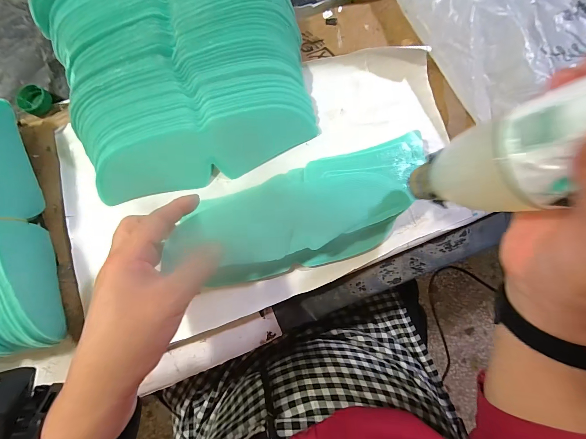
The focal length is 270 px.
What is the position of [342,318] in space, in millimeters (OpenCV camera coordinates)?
(81, 162, 442)

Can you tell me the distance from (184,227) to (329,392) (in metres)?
0.243

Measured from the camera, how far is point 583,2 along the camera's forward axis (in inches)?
13.32

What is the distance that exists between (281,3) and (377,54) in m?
0.121

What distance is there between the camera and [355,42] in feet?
1.063

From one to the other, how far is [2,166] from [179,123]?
6.62 inches

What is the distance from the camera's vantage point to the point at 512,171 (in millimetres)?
154

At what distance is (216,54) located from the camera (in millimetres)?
267

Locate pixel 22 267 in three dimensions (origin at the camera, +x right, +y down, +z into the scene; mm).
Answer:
(-248, 44, 248)

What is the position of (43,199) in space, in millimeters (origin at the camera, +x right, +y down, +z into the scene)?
(-270, -22, 293)

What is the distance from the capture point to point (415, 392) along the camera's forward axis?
334 mm

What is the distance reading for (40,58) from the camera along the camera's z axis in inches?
12.23

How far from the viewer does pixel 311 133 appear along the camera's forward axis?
0.312 m

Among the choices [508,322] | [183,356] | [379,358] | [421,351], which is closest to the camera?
[508,322]

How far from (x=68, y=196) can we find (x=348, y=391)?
1.235ft

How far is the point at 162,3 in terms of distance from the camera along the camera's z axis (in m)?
0.261

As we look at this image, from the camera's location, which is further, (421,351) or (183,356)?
(421,351)

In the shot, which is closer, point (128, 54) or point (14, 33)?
point (128, 54)

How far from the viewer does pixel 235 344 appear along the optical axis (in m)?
0.301

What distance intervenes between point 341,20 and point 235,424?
1.629 feet

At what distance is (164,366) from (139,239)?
173mm

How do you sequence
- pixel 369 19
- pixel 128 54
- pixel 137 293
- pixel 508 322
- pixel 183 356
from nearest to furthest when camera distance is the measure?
1. pixel 137 293
2. pixel 508 322
3. pixel 128 54
4. pixel 183 356
5. pixel 369 19
